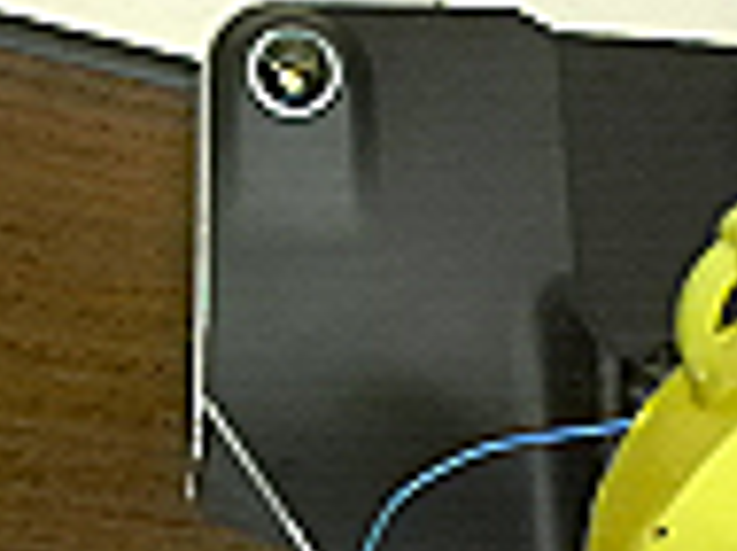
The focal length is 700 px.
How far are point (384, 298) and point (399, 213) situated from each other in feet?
0.18

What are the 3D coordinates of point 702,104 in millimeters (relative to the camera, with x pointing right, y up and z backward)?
(257, 132, -520)

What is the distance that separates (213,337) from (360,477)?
0.12 metres

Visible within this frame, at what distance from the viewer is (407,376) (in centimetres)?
42.5

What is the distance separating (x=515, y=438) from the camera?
0.41 metres

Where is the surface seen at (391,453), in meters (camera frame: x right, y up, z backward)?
(0.014, -0.105, -0.413)

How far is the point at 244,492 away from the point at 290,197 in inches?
6.99

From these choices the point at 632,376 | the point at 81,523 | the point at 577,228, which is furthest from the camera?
the point at 81,523

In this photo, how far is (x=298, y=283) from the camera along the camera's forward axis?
0.44 meters

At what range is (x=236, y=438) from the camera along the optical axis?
41.6 cm

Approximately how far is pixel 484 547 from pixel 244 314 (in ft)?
0.65

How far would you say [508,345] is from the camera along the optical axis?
1.407 ft

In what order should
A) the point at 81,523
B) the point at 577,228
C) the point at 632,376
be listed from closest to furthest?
the point at 632,376 → the point at 577,228 → the point at 81,523

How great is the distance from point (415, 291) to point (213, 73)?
0.601 ft

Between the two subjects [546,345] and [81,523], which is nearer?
[546,345]

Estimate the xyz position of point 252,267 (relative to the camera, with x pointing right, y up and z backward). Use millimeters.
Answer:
(-69, 4, -437)

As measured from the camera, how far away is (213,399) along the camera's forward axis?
0.42 meters

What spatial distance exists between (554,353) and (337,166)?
17.9 centimetres

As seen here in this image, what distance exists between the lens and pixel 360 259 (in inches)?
17.36

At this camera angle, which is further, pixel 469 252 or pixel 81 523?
pixel 81 523

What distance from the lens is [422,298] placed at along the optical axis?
43.6cm

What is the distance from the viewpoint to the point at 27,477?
0.58 meters

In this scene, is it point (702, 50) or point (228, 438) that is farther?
point (702, 50)
